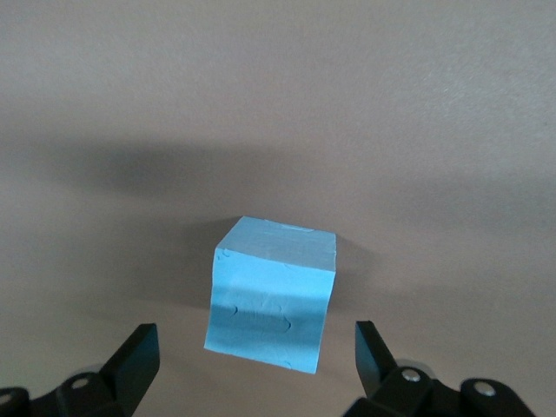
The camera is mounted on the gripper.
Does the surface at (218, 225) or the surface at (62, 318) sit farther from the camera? The surface at (62, 318)
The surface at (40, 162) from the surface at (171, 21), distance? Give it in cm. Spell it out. Thirteen centimetres
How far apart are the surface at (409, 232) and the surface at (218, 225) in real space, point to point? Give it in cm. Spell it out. Twelve centimetres
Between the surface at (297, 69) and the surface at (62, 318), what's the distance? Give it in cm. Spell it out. Twenty-five centimetres
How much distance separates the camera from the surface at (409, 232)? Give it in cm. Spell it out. Twenty-one centimetres
